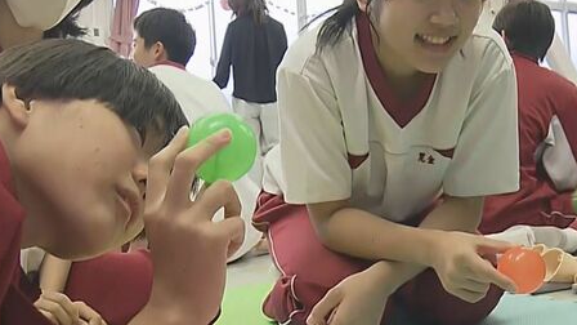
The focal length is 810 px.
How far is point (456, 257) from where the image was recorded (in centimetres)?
117

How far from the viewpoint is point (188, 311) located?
64cm

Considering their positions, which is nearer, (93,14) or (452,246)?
(452,246)

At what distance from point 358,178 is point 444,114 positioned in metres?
0.20

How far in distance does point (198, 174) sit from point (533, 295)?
1262mm

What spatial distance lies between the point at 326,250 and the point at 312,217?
0.07 meters

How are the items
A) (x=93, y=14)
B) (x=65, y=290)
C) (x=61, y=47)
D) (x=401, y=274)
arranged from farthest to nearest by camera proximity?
(x=93, y=14) > (x=401, y=274) > (x=65, y=290) > (x=61, y=47)

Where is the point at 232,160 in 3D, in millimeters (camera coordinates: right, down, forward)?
(-51, -2, 758)

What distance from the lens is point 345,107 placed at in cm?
139

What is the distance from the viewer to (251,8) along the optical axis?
3856 millimetres

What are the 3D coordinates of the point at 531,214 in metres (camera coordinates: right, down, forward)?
(0.70, 0.15, 2.30)

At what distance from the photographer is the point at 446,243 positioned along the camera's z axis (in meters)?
1.20

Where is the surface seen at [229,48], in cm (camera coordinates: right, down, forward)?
(-28, -56, 401)

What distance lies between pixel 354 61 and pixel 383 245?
319 mm

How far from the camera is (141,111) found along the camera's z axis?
0.73 m

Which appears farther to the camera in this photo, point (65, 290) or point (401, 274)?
point (401, 274)

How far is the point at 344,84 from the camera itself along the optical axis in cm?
139

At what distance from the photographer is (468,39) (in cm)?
138

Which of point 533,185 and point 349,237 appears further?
point 533,185

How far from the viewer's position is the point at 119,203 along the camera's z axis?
689 mm

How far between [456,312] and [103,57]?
2.87 feet

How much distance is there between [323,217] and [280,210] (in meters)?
0.29

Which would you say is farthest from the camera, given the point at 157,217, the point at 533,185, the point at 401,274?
the point at 533,185
